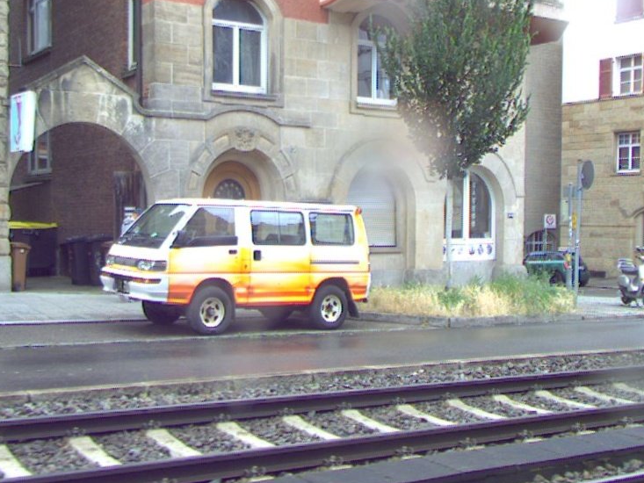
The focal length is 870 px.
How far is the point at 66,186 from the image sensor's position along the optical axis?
20755mm

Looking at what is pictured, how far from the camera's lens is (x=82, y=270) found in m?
18.5

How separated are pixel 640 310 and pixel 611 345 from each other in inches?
302

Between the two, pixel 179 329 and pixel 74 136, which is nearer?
pixel 179 329

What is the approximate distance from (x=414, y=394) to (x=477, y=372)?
5.19 ft

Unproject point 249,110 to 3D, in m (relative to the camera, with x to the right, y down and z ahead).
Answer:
(-1.60, -2.69, 18.38)

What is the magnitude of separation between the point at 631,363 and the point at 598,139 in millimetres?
31570

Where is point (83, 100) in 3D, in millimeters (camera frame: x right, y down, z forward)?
(-4572, -2592, 16172)

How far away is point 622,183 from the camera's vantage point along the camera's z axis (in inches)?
1568

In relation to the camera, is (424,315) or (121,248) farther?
(424,315)

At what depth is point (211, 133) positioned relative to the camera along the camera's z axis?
1787 cm

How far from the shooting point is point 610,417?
25.8 feet

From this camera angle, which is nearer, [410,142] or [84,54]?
[84,54]

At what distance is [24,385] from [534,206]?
41468 mm

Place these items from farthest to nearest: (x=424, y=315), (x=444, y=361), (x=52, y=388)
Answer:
(x=424, y=315) > (x=444, y=361) > (x=52, y=388)

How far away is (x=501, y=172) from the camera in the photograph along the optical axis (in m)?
23.2

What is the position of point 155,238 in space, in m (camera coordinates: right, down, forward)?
(-2.38, -0.05, 12.10)

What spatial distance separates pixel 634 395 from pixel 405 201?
12378 mm

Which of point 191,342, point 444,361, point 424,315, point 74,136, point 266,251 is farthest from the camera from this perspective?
point 74,136

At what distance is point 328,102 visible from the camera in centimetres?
1971

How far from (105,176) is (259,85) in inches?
154

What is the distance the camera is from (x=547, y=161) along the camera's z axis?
46749 millimetres

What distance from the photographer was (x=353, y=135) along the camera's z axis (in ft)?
66.0
